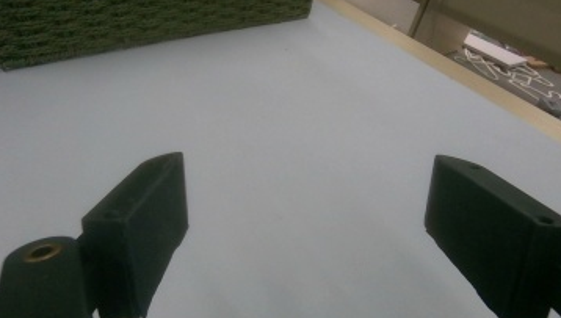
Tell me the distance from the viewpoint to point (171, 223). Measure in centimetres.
about 8.7 centimetres
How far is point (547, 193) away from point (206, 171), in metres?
about 0.283 metres
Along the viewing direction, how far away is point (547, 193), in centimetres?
about 28.9 centimetres
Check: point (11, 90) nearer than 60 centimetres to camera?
yes
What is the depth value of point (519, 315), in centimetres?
about 7.4 centimetres
